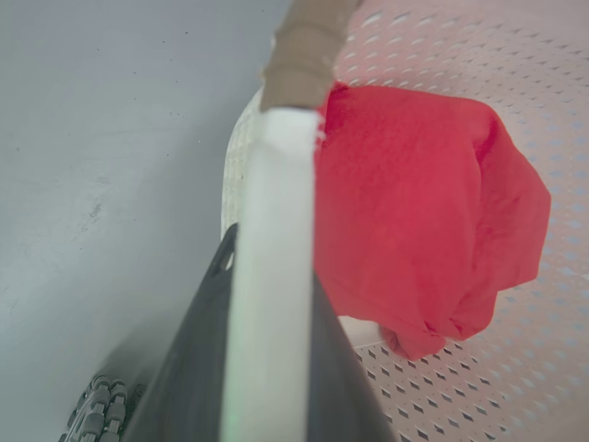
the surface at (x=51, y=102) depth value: 308 millimetres.
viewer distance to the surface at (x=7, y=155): 300 millimetres.
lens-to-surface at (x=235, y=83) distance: 368 millimetres.
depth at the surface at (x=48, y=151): 315 millimetres.
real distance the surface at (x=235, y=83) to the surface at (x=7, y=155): 276 millimetres.
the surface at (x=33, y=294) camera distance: 331 millimetres.
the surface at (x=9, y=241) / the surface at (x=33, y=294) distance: 69 millimetres.
